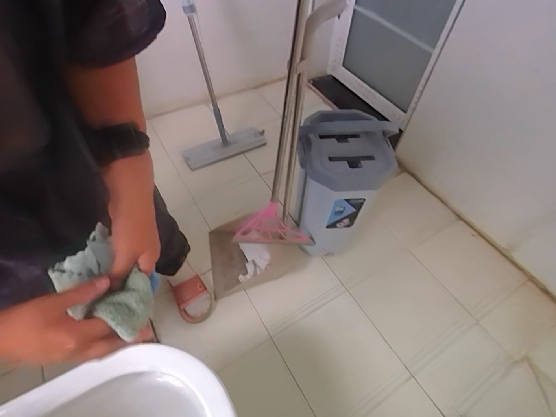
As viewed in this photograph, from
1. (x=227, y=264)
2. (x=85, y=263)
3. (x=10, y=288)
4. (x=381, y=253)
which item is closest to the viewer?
(x=85, y=263)

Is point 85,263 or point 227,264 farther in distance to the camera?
point 227,264

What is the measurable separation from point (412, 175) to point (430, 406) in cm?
85.2

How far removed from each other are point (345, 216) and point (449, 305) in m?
0.526

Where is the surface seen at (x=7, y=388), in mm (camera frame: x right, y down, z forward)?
(-752, 500, 831)

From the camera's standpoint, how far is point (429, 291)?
1.078 meters

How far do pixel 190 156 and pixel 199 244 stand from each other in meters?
0.432

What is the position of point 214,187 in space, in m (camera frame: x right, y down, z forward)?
(-0.270, -0.087, 1.278)

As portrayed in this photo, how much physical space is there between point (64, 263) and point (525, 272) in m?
1.355

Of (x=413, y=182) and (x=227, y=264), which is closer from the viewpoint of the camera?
(x=227, y=264)

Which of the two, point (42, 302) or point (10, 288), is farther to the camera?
point (10, 288)

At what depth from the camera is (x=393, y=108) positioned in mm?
1416

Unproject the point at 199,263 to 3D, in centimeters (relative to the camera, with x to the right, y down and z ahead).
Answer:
(-27.9, 19.6, 106.7)

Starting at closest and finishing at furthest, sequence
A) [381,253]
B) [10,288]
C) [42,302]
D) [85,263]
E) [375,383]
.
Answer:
[42,302] → [85,263] → [10,288] → [375,383] → [381,253]

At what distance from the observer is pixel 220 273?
104.7 centimetres

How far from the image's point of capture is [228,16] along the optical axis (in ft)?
4.409

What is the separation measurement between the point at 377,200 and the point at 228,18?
1.033m

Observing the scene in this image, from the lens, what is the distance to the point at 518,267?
1.084 m

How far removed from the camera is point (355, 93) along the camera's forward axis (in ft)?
5.293

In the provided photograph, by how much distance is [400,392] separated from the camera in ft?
2.865

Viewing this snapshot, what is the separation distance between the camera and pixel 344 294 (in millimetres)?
1026

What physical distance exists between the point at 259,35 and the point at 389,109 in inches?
28.28
